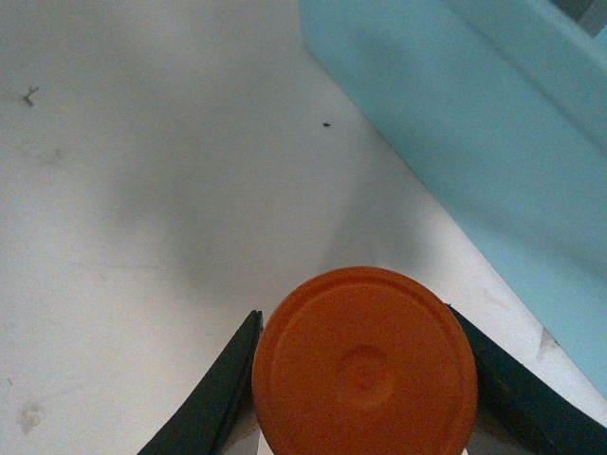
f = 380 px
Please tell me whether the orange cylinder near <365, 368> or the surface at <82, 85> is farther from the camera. surface at <82, 85>
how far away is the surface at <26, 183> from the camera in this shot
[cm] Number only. 17.9
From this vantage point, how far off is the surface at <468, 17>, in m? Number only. 0.094
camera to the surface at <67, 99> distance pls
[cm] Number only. 19.6
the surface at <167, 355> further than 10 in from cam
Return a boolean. false
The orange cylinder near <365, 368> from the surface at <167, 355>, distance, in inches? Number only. 4.2
